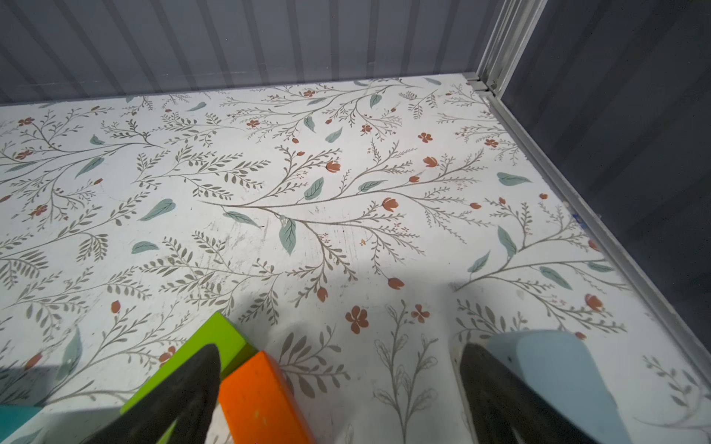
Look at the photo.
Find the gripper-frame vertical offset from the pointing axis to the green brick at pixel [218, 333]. For the arm to point straight at the green brick at pixel [218, 333], its up/down shift in the end effector's frame is 3.5 centimeters down.
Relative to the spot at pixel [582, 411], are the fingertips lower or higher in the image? The fingertips are higher in the image.
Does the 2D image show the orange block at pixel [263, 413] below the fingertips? Yes.
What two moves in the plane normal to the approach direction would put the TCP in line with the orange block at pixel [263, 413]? 4.1 centimeters left and 5.0 centimeters down to line up with the orange block at pixel [263, 413].
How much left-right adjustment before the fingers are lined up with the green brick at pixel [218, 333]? 7.5 centimeters left, approximately.
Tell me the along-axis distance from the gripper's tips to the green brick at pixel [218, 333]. About 4.0 centimeters along the axis.
